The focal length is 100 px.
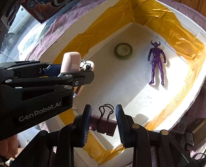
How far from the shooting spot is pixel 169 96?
188 millimetres

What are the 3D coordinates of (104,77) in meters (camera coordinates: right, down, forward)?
(0.003, -0.015, 0.246)

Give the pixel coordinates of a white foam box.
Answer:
(201,76)

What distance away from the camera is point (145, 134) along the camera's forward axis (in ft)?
0.21

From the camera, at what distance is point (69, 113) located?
195mm

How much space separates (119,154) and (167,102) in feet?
0.50

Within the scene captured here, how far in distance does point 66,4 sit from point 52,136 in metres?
0.66

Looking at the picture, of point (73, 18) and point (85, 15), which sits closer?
point (85, 15)

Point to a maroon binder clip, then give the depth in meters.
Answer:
[103,124], 0.110 meters

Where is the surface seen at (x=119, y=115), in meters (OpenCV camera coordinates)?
(0.017, 0.033, 0.097)

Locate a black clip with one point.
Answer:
(201, 159)

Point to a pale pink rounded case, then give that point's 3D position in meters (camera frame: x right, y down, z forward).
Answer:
[71, 62], at (-0.039, -0.027, 0.116)

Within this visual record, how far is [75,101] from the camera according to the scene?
24.8 cm

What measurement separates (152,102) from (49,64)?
211mm

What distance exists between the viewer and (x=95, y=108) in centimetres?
22.9

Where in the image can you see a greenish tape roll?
(122, 51)

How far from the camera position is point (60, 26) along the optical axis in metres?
0.38

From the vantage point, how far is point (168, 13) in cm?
13.4

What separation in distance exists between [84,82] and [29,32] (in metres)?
0.70

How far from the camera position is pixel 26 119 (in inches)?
1.60

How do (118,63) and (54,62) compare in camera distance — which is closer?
(54,62)

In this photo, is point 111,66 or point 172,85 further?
point 111,66
